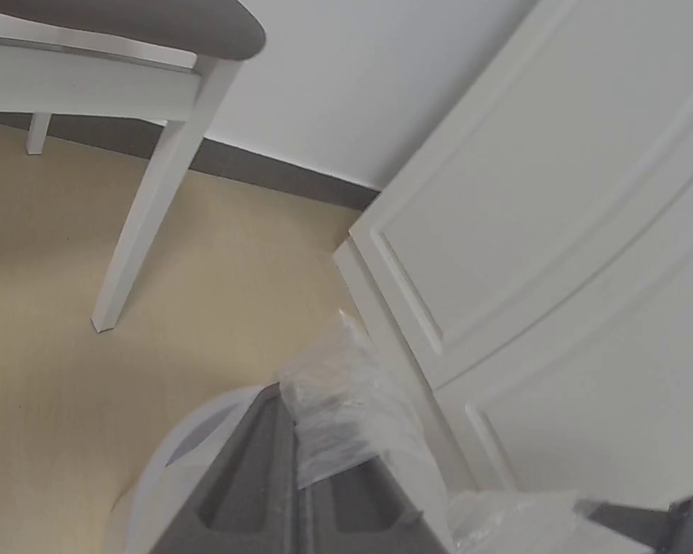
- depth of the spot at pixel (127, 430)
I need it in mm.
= 396
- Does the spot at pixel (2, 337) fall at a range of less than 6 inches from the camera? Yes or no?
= No.
